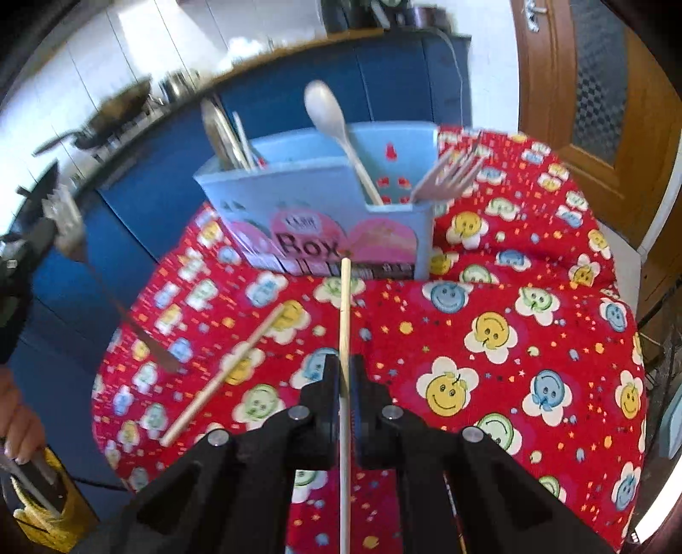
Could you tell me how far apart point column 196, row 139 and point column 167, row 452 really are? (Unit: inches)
About 26.1 in.
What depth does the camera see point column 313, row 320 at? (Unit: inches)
About 8.1 in.
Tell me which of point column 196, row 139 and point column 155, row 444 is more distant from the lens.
Point column 196, row 139.
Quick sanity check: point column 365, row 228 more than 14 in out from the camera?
No.
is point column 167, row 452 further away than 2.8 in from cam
Yes.
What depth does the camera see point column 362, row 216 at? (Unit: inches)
About 6.6 in.
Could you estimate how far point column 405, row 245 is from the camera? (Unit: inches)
About 7.1 in.
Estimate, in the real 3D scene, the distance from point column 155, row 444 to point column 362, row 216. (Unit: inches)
About 10.6 in.
